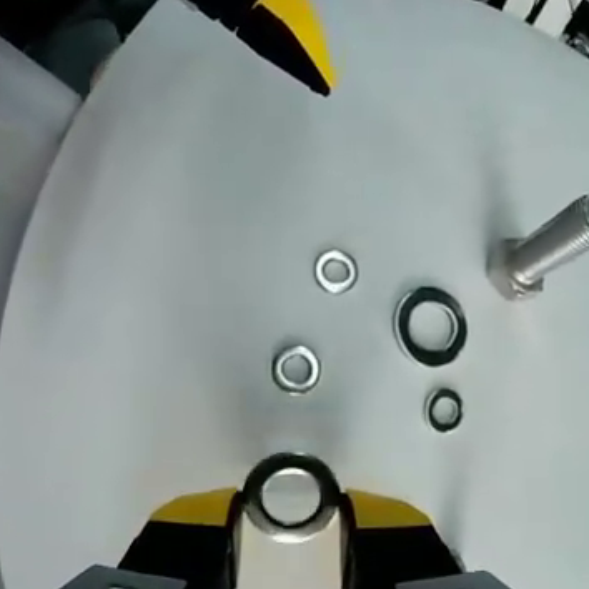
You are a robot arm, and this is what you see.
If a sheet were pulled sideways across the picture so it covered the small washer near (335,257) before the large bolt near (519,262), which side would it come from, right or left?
Left.
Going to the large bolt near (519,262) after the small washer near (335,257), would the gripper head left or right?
Right.
